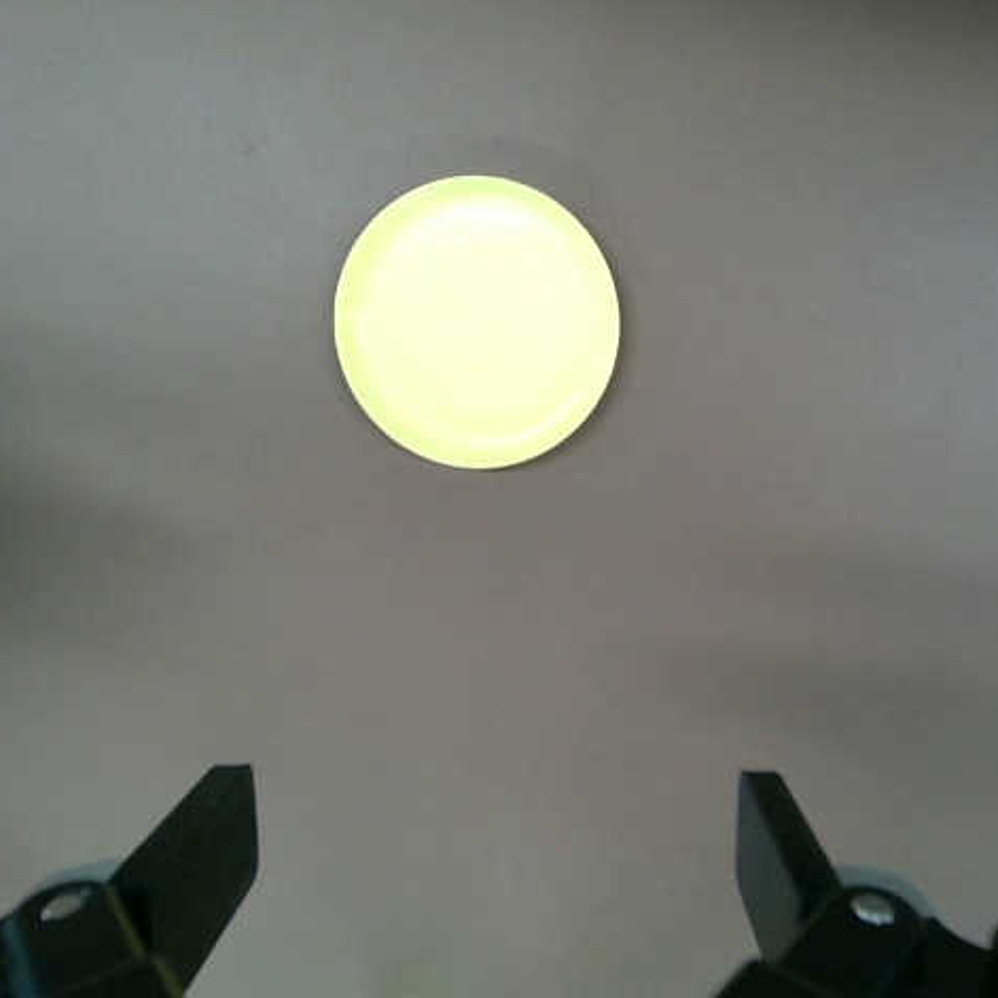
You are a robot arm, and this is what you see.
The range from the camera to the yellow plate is 54.0 cm.
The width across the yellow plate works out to 18.5 cm.
